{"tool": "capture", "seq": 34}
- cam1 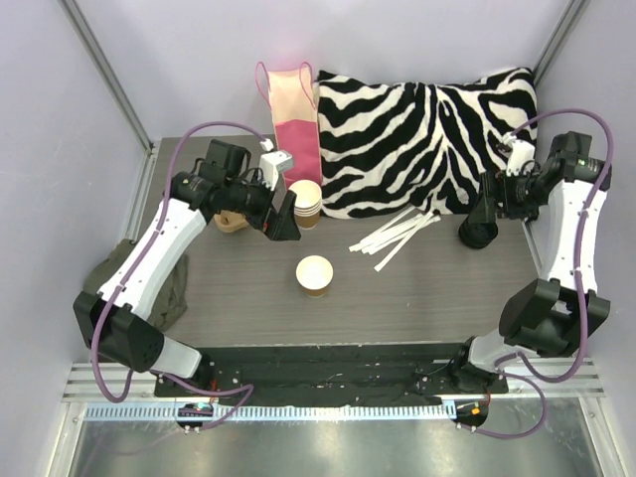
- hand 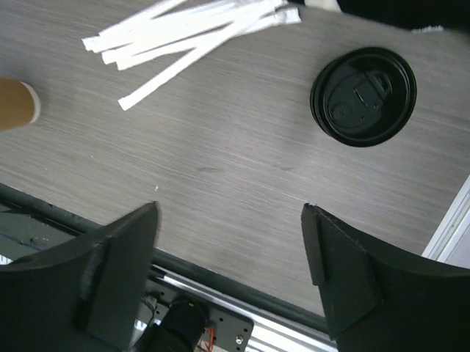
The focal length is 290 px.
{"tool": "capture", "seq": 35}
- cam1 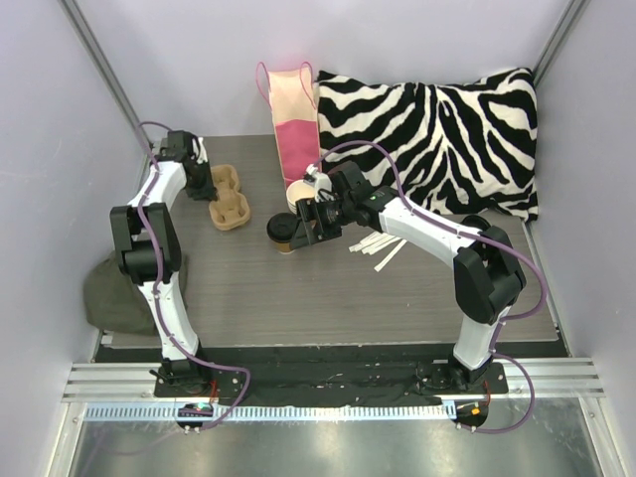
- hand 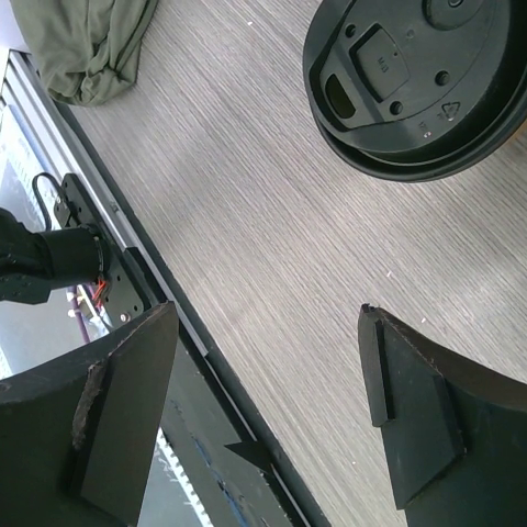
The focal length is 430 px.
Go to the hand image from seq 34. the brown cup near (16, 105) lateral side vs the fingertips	Left
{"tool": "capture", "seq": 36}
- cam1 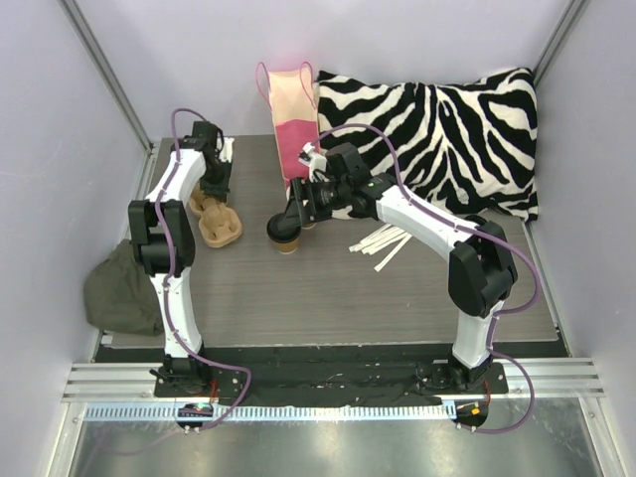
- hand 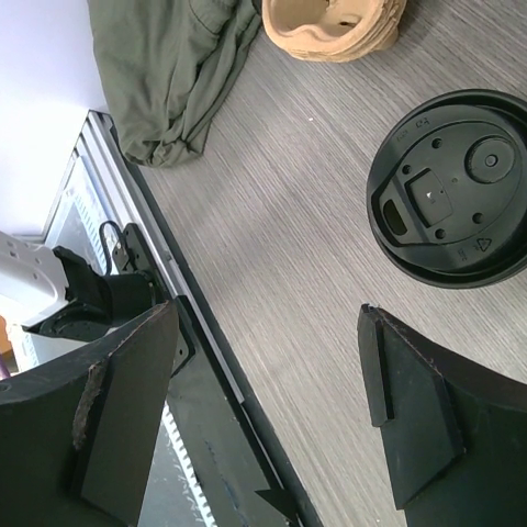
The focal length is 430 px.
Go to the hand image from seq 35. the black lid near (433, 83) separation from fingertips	3.7in
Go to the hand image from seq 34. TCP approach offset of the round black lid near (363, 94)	6.2in
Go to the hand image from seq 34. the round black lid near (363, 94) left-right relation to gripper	Right
